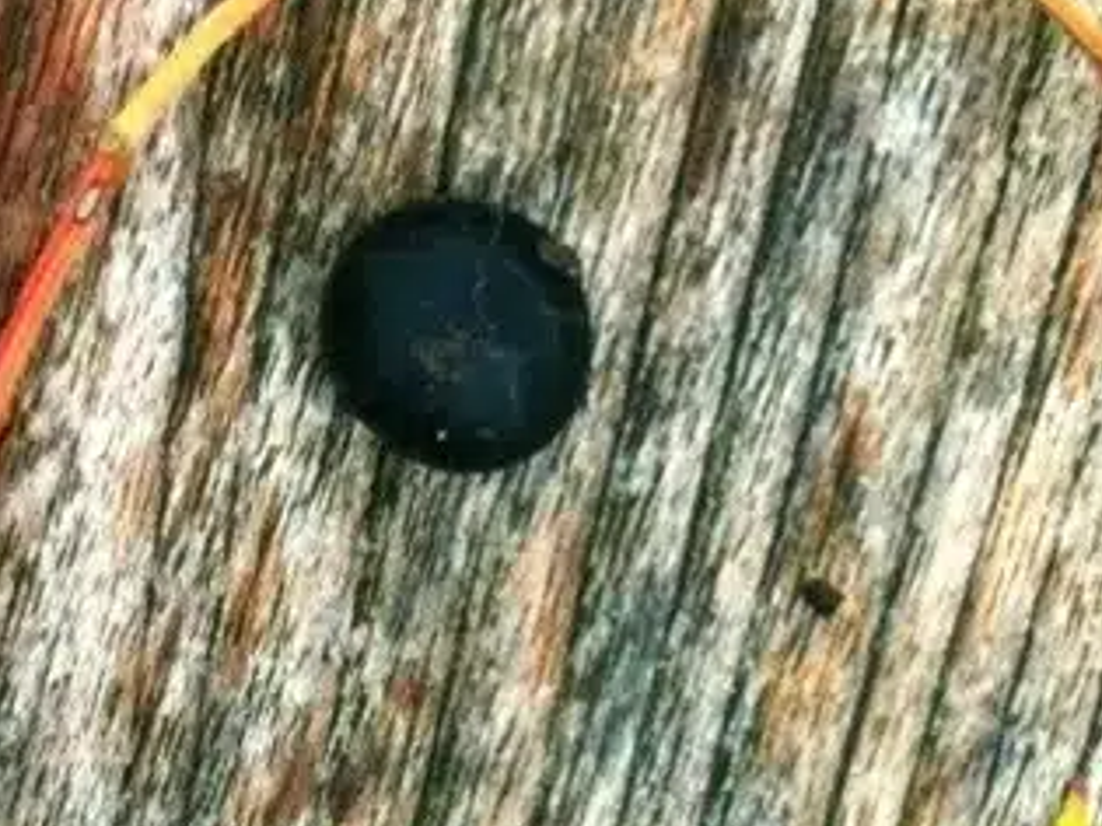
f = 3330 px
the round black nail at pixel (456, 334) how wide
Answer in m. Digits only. 0.014
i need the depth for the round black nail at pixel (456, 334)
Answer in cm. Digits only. 16.6
